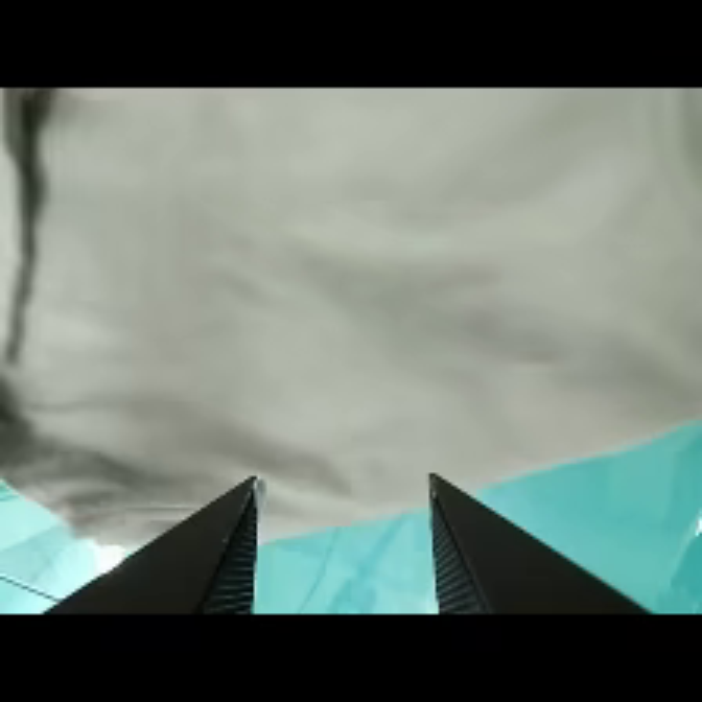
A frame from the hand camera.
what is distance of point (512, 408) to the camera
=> ~28.4 centimetres.
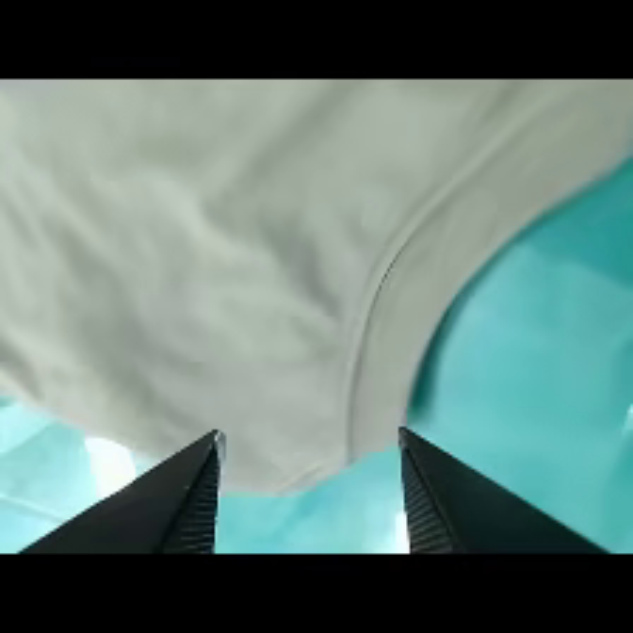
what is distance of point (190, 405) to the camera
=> ~35.6 centimetres.
